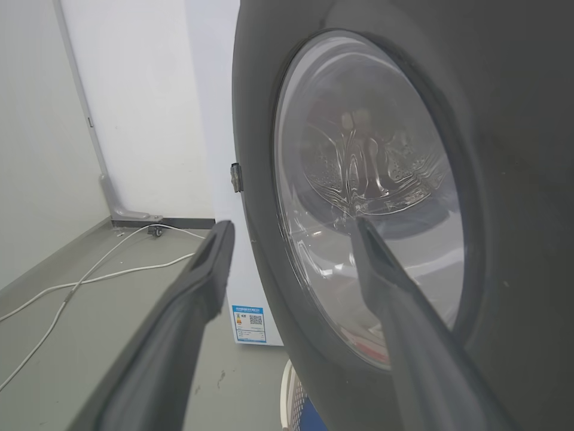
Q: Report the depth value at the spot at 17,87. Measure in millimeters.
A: Approximately 844 mm
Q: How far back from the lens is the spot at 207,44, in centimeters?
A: Approximately 42.3 cm
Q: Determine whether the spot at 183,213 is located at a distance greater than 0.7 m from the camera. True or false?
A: True
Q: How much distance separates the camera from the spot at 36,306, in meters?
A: Approximately 0.916 m
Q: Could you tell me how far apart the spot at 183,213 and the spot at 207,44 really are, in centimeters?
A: Approximately 93.5 cm
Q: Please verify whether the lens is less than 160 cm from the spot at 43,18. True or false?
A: True
